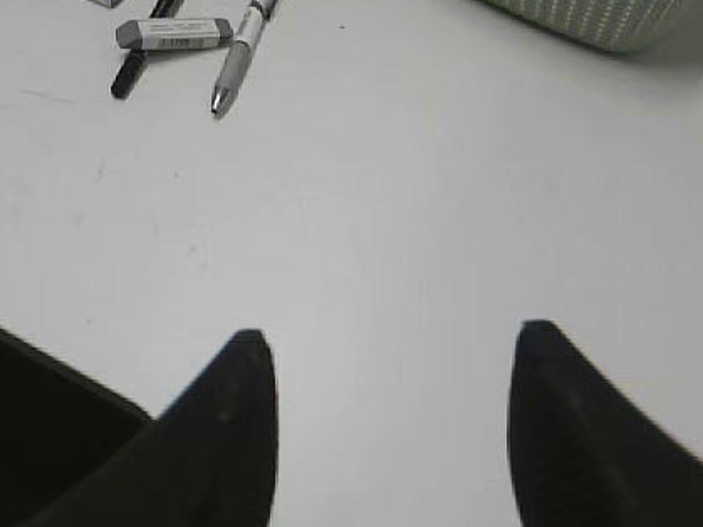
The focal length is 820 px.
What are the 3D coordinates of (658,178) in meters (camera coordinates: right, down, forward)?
(0.168, -0.046, 0.441)

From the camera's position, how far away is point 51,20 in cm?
49.1

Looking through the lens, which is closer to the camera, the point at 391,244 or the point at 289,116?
the point at 391,244

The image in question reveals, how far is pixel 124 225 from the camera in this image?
408mm

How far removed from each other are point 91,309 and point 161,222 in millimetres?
55

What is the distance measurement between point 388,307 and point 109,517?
1.021ft

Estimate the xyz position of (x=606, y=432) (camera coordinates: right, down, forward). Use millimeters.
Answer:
(27, 18, 88)

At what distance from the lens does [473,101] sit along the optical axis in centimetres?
46.9

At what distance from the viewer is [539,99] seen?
1.552 feet

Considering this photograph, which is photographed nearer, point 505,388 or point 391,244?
point 505,388

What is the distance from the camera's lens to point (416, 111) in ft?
1.516

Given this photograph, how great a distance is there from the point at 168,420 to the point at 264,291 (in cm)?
29.5

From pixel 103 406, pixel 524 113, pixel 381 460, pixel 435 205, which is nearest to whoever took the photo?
pixel 381 460

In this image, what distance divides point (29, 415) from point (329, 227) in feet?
2.525

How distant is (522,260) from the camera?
404mm

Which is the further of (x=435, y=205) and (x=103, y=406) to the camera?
(x=435, y=205)

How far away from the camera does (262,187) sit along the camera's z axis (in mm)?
424

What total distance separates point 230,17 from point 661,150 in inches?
10.55

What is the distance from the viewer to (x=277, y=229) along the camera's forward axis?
0.410 meters

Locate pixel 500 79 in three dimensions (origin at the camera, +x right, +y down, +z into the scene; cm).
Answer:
(8.9, -11.0, 48.2)

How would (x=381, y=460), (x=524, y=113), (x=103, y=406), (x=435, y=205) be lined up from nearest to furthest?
(x=381, y=460) → (x=103, y=406) → (x=435, y=205) → (x=524, y=113)

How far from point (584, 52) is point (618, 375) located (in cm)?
22.6

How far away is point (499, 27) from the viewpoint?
51.0 cm
